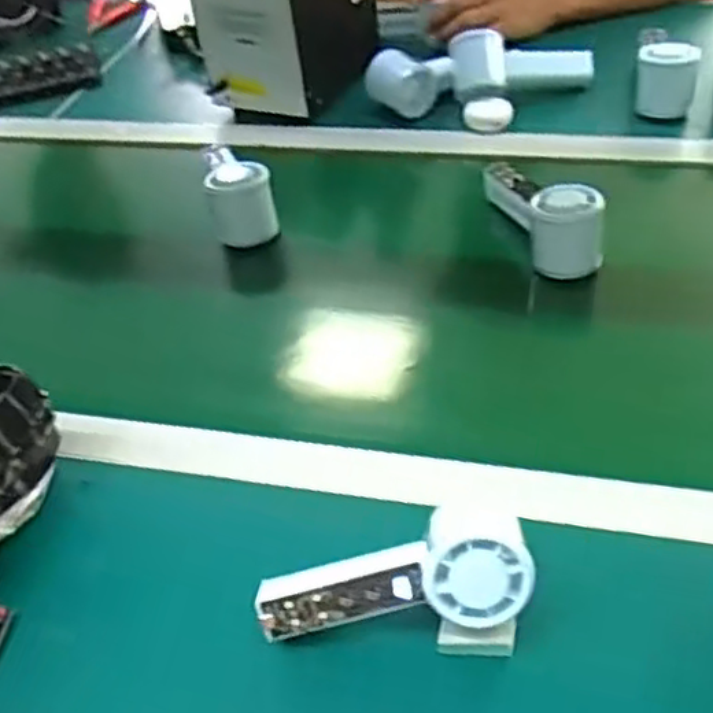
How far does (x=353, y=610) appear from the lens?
48.0 centimetres

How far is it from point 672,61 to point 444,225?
458mm

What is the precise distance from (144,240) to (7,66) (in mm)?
678

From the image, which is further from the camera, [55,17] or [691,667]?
[55,17]

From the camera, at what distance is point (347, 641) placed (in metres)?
0.498

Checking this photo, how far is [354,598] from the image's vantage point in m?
0.477

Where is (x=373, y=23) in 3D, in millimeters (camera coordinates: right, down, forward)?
(21, -381, 1031)

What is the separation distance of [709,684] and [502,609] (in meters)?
0.121

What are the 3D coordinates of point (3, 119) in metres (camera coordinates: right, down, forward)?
(-0.425, -0.284, 1.101)

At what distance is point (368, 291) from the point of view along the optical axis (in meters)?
1.259

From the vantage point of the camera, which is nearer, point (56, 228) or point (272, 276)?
point (272, 276)

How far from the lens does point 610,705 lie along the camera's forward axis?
0.467 m

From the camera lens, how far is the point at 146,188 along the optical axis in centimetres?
176.4

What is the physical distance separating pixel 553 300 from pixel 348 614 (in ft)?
1.261

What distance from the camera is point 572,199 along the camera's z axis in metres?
0.697

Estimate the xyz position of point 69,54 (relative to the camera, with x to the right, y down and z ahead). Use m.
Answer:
(-0.358, -0.377, 1.143)

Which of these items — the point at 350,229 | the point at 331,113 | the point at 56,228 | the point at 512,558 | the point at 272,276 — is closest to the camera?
the point at 512,558

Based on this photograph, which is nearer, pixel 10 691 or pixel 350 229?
pixel 10 691

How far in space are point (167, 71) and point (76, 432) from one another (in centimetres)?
64.7

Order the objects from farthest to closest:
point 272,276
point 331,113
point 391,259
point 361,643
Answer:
1. point 391,259
2. point 331,113
3. point 272,276
4. point 361,643

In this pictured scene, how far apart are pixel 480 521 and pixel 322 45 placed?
0.636 m

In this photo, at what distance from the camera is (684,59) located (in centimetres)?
85.9

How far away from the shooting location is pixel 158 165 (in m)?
1.745
